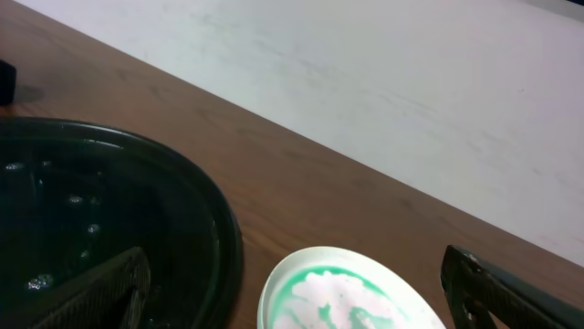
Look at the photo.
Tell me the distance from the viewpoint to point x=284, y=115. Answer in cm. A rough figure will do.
65

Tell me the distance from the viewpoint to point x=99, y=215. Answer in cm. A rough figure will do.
30

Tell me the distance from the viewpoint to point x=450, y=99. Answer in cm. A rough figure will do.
54

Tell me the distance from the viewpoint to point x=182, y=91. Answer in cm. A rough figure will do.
64

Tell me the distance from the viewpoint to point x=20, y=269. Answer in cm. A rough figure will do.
23

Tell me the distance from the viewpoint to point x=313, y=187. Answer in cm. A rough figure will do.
49

